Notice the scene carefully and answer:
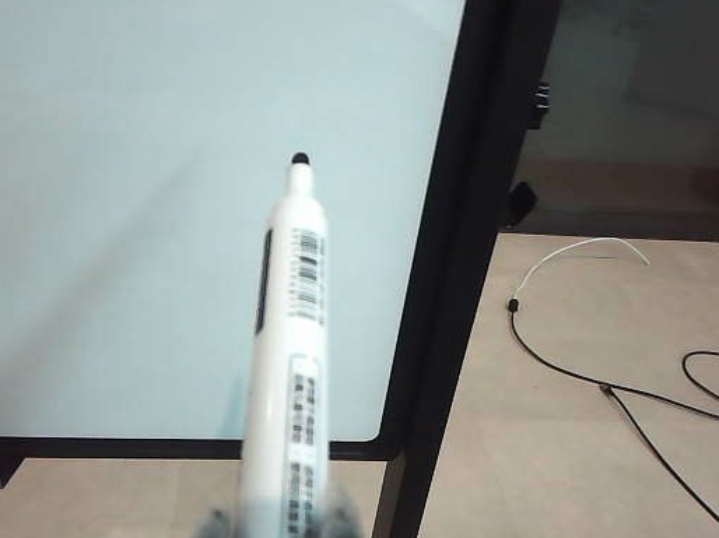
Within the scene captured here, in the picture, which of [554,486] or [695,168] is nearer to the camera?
[554,486]

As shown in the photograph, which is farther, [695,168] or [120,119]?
[695,168]

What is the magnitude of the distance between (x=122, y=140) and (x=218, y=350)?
13.1 centimetres

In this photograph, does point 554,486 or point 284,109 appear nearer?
point 284,109

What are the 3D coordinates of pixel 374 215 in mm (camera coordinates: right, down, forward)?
(7, -27, 324)

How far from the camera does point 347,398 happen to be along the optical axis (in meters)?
0.390

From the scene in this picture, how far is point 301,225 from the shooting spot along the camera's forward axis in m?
0.143

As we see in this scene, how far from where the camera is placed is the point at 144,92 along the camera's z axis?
281 millimetres

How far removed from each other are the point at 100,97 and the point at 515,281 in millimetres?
1851

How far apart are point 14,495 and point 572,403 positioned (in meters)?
1.215

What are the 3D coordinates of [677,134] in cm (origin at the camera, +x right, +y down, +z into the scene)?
(109.1, -46.1, 224.3)

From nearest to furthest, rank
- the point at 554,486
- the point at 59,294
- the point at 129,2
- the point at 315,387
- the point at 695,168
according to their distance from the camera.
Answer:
the point at 315,387, the point at 129,2, the point at 59,294, the point at 554,486, the point at 695,168

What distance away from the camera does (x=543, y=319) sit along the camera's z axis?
1.865m

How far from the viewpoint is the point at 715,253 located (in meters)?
2.422

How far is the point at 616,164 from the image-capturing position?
2250mm

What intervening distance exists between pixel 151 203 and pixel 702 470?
4.721 ft

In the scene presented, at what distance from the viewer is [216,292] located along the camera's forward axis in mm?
342

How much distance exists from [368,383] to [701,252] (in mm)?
2396

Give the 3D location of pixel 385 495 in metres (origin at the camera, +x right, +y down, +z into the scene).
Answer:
(0.018, 0.163, 0.457)

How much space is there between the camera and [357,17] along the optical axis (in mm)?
273

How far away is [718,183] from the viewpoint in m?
2.396

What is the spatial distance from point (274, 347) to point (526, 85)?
0.208 m

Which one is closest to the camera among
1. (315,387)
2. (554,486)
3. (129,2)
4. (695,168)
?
(315,387)
